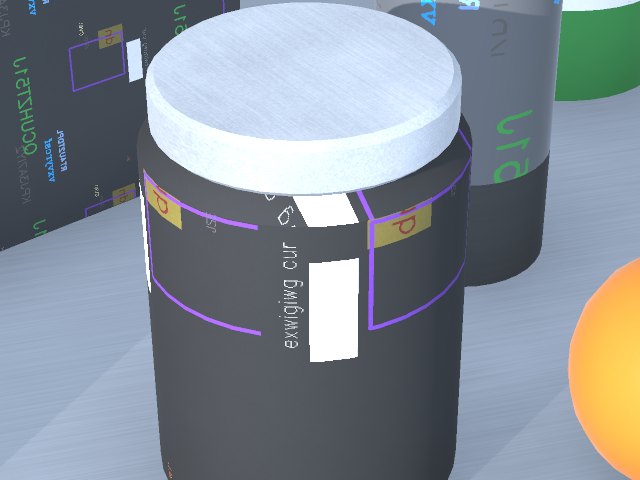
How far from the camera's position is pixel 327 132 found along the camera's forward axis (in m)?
0.369

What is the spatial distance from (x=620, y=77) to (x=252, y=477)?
0.979 ft

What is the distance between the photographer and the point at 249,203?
0.375 m

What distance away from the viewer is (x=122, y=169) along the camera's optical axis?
57.7 centimetres

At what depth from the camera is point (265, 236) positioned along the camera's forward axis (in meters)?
0.375

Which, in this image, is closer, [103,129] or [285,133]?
[285,133]

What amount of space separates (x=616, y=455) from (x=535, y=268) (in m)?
0.125

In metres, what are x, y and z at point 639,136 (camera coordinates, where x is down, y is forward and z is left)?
(-0.040, 0.624, -0.125)

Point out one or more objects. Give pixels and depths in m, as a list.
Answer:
- jar (305, 245): 0.375 m

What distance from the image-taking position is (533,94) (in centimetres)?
50.8

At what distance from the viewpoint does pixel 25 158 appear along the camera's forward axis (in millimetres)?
547

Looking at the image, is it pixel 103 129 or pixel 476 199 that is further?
pixel 103 129

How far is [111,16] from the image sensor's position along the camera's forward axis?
54.4 centimetres

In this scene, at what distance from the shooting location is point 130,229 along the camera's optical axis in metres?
0.570

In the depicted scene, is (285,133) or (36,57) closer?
(285,133)

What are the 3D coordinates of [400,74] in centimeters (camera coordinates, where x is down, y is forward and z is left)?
(-4.1, 39.3, -2.0)

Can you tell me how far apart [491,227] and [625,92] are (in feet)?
0.506

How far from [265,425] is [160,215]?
0.061 metres
